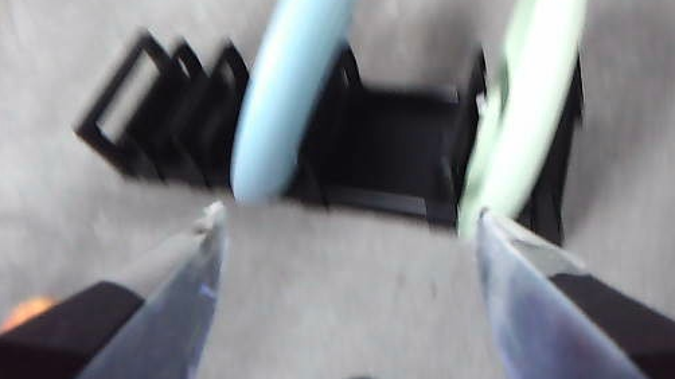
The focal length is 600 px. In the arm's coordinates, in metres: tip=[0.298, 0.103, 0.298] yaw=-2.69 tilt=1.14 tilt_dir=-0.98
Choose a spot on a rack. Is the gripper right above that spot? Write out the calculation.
Rack: pixel (394, 137)
Spot straight below the gripper: below the picture
Error right in the picture ≈ -0.040 m
Error up in the picture ≈ 0.252 m
Picture right, in the arm's axes = (cos(yaw), sin(yaw)) = (cos(-2.69), sin(-2.69)) = (-0.900, -0.436)
Picture up, in the arm's axes = (-sin(yaw), cos(yaw)) = (0.436, -0.900)
Move = error right × picture right + error up × picture up = -0.040 × (-0.900, -0.436) + 0.252 × (0.436, -0.900) = (0.146, -0.209) m
Goal = tip + move = (0.298, 0.103) + (0.146, -0.209) = (0.444, -0.106) m
Length of the move = √(0.146² + (-0.209)²) = 0.255 m
Lined up (within 0.02 m)? 0.255 ≥ 0.02, so no
